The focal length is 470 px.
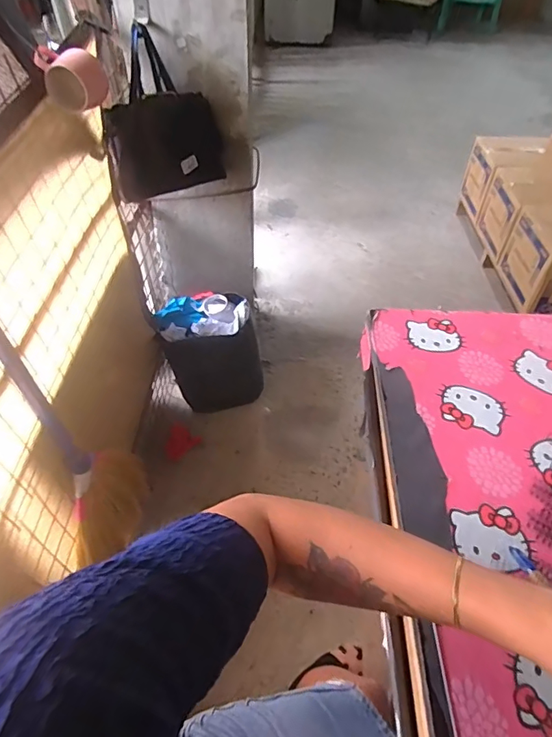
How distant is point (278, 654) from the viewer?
1217 millimetres

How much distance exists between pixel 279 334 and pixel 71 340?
4.208 feet

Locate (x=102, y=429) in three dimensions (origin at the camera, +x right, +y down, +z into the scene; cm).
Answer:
(-44.8, 15.9, 121.4)

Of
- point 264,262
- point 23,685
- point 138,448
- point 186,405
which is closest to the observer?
point 23,685

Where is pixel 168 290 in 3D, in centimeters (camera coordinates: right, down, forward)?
(-37.6, -27.1, 163.8)

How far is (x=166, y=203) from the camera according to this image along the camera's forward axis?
55.22 inches

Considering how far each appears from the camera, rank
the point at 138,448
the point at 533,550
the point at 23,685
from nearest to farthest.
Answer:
the point at 23,685
the point at 533,550
the point at 138,448

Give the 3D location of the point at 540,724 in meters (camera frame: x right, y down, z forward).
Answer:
(0.227, 0.306, 0.402)

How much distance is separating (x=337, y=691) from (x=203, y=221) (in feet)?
4.030

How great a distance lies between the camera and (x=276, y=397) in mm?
1767

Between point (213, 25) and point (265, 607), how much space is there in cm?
147.0

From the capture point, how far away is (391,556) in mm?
336

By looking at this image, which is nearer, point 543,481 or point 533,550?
point 533,550

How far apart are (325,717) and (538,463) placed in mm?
433

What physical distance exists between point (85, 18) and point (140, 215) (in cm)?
47.6

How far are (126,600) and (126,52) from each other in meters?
1.299

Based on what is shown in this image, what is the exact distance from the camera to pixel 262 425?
167.9 cm

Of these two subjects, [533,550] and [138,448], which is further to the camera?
[138,448]

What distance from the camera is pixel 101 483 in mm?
1106

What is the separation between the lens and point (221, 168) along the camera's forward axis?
1.251 metres

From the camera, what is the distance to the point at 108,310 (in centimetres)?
120.7

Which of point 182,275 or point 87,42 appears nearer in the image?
point 87,42

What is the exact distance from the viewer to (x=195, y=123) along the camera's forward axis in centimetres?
112.4
